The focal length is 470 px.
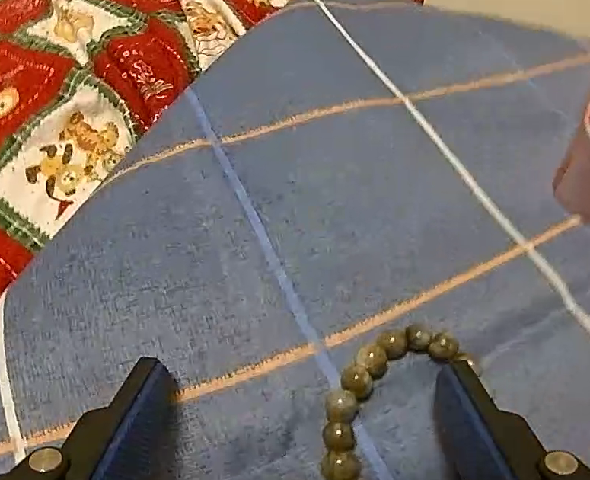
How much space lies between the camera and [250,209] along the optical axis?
161 millimetres

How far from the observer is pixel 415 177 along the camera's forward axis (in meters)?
0.18

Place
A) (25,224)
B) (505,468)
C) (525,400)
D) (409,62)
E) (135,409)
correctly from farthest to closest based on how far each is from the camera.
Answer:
1. (409,62)
2. (25,224)
3. (525,400)
4. (135,409)
5. (505,468)

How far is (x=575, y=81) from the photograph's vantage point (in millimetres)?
240

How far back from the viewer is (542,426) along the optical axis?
11.9 centimetres

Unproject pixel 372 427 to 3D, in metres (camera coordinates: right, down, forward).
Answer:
(0.021, 0.051, 0.120)

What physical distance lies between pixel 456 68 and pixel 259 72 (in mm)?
105

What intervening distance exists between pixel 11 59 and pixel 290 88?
0.17 metres

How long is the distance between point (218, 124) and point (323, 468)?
13.5 cm

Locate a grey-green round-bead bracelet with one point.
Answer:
(355, 443)

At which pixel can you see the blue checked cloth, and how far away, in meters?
(373, 177), 0.176 meters

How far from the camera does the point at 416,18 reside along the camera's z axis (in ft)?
0.85

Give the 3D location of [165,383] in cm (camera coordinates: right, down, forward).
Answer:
(-3.2, 3.6, 11.0)

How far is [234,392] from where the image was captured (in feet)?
0.40

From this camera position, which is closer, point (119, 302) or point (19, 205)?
point (119, 302)

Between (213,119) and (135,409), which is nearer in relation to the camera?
(135,409)

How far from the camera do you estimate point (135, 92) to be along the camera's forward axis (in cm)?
21.9

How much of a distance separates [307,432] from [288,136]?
115 mm

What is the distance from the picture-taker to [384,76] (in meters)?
0.22
